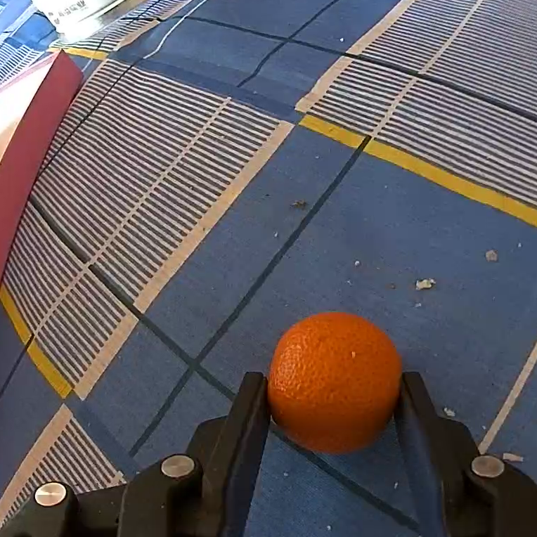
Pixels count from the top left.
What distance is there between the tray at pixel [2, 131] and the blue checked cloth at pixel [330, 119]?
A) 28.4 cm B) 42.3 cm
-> A) 28.4 cm
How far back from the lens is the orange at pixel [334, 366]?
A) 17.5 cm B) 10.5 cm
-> B) 10.5 cm
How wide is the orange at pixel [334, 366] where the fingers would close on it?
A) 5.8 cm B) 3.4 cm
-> B) 3.4 cm
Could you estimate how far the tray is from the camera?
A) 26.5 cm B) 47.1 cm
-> A) 26.5 cm
